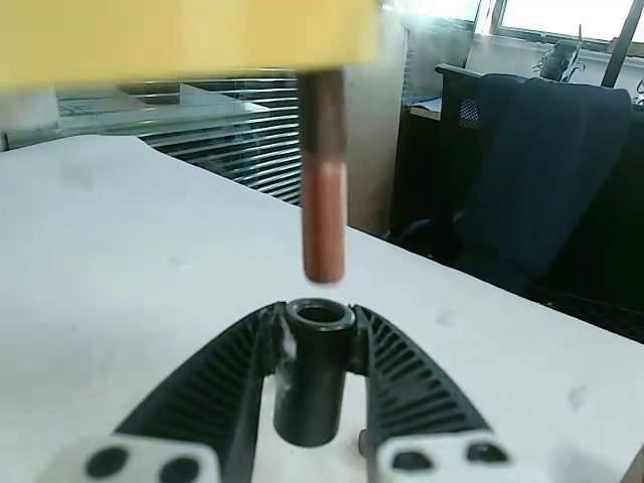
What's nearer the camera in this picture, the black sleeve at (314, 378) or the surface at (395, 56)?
black sleeve at (314, 378)
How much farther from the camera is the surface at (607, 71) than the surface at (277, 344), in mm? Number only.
1295
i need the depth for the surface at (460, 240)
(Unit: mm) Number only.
527
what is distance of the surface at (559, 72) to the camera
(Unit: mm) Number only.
1128
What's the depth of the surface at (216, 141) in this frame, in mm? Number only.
1008
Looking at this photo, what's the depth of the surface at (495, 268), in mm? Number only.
499
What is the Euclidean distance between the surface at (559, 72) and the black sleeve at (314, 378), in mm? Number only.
1242
